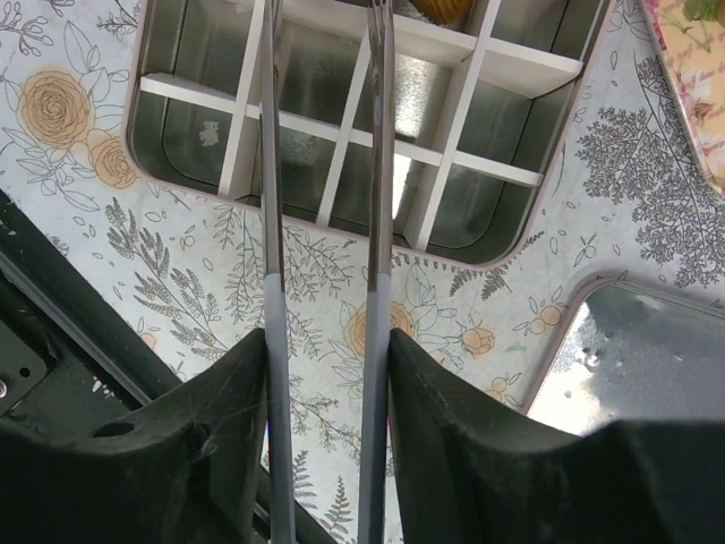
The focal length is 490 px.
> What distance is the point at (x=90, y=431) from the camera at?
approx. 29.4 cm
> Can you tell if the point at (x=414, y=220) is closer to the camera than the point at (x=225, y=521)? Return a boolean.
false
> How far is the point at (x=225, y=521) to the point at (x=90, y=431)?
approx. 26.5 cm
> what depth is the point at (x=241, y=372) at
approx. 10.3 cm
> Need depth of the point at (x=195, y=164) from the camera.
approx. 25.6 cm
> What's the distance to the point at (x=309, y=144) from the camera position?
approx. 25.4 cm
